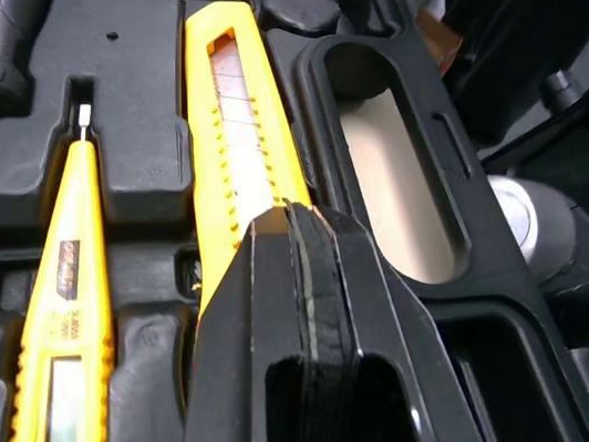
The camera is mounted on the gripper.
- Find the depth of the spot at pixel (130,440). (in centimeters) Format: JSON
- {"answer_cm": 7.7}
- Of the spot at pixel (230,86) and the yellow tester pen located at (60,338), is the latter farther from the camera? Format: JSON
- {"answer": false}
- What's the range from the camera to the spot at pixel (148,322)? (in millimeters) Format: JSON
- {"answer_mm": 88}
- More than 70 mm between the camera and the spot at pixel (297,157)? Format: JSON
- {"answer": true}
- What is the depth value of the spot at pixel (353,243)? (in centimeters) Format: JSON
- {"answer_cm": 7.3}
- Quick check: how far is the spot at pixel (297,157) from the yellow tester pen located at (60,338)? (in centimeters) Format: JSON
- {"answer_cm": 7.0}
